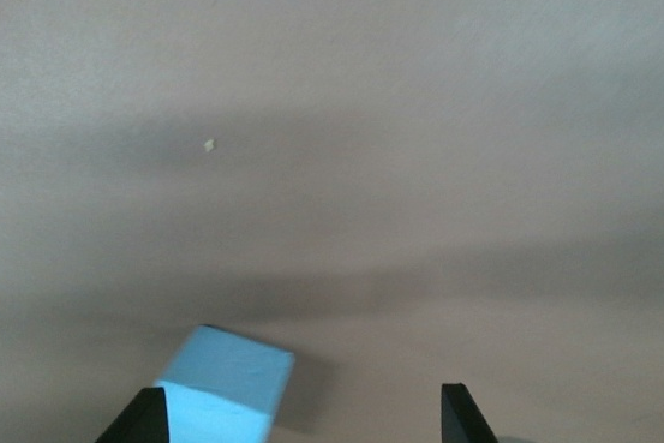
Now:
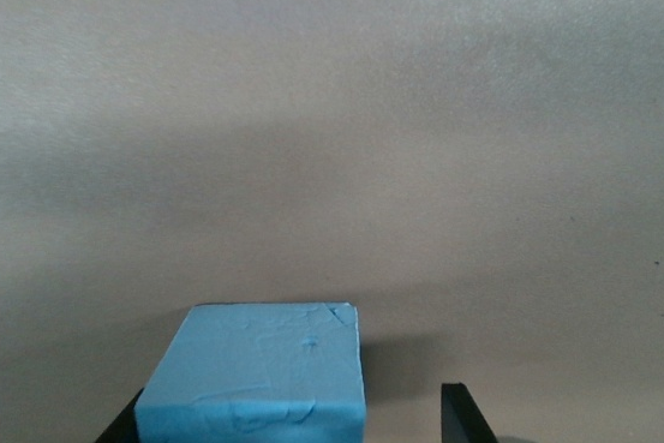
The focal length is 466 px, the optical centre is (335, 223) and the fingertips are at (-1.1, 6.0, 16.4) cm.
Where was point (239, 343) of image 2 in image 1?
[219, 361]
